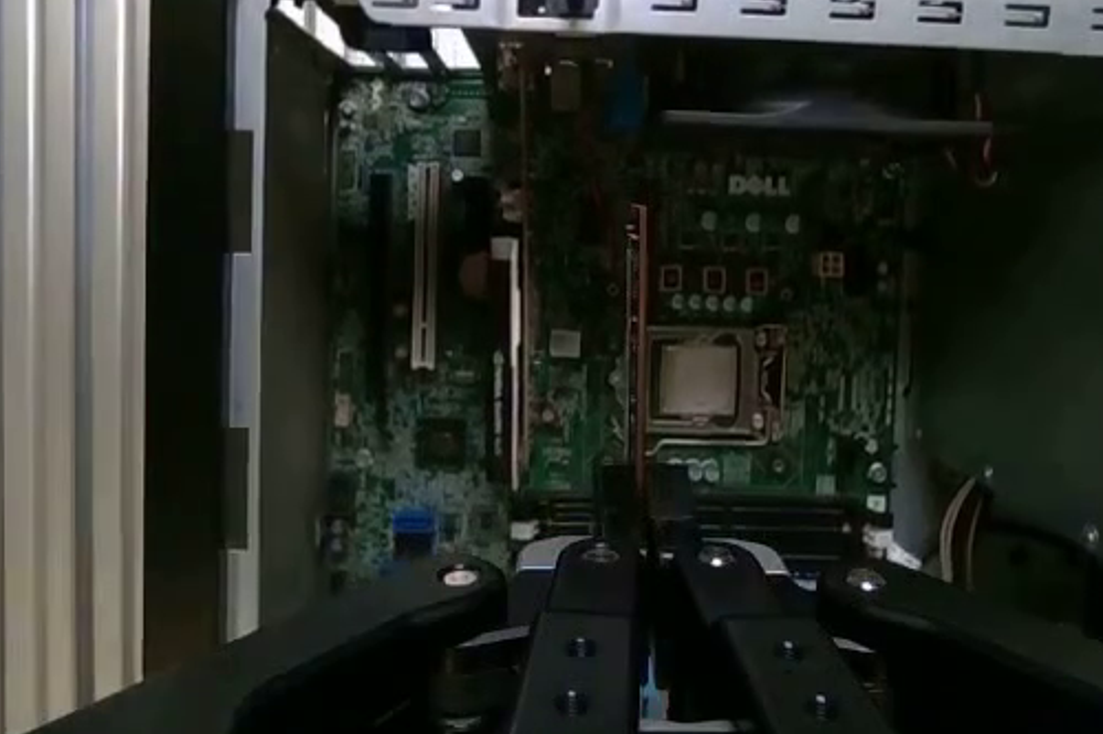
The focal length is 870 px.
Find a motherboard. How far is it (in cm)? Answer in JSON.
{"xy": [581, 285], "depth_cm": 37.7}
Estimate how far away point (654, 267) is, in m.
0.374
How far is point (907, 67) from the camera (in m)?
0.237
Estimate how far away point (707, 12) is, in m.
0.215
